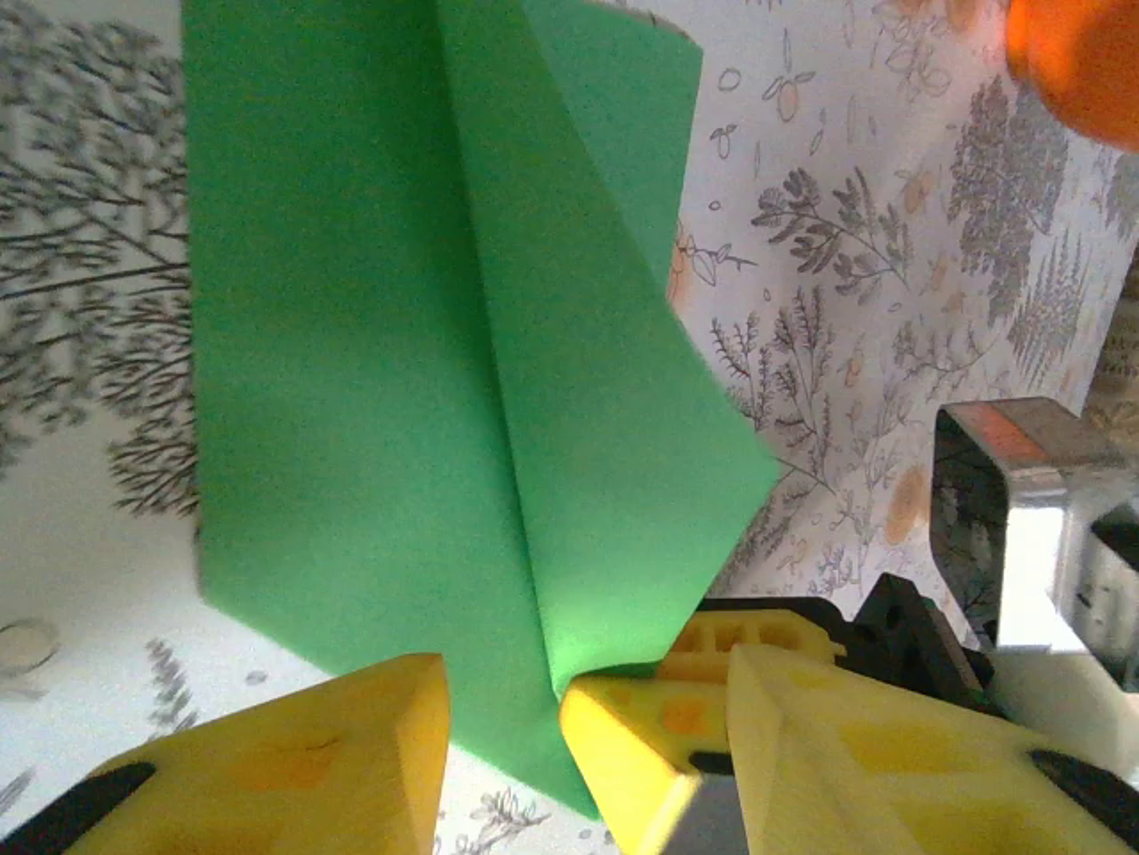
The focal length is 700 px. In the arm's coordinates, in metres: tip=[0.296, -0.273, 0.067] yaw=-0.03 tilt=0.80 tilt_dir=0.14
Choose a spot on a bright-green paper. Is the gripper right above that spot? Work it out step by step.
Bright-green paper: at (476, 455)
Spot straight below the gripper: (399, 561)
Gap right in the image: about 0.018 m
Gap up in the image: about 0.017 m
Image right, in the arm's axes = (cos(yaw), sin(yaw)) = (cos(-0.03), sin(-0.03)) = (1.000, -0.030)
Image up, in the arm's axes = (-sin(yaw), cos(yaw)) = (0.030, 1.000)
Move = gap right * image right + gap up * image up = 0.018 * (1.000, -0.030) + 0.017 * (0.030, 1.000) = (0.019, 0.016) m
Target = tip + move = (0.296, -0.273) + (0.019, 0.016) = (0.315, -0.257) m
Distance to move = sqrt(0.019^2 + 0.016^2) = 0.025 m
Lined up (within 0.02 m)? 0.025 >= 0.02, so no
